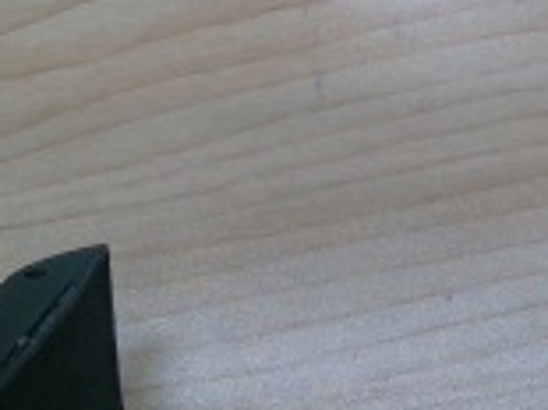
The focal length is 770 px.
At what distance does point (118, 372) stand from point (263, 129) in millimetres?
47

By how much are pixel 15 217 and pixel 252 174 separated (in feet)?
0.12

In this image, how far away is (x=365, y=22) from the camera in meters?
0.14

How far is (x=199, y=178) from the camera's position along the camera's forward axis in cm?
12.2

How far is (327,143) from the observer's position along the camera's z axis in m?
0.12

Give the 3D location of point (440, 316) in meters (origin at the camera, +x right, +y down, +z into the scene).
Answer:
(0.024, 0.016, 0.107)

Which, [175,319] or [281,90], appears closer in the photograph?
[175,319]

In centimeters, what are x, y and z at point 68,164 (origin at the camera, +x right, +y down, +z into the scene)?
(-3.2, -0.6, 12.5)

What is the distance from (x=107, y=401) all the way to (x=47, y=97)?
2.37 inches

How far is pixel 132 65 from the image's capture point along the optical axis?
0.14m

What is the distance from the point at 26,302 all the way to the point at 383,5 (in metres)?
0.09

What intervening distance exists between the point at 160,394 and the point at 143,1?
0.07 metres

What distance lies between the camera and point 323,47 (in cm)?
13.5

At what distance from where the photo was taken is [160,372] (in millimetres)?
105

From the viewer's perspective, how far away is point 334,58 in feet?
0.44

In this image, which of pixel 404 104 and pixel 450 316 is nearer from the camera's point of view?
pixel 450 316

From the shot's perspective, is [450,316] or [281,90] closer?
[450,316]

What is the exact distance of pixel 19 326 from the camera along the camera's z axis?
7.3 centimetres

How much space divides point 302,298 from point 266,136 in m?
0.03

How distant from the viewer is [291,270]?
113 millimetres

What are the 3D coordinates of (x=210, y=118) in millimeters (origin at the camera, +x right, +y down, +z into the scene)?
(-10, -14, 128)
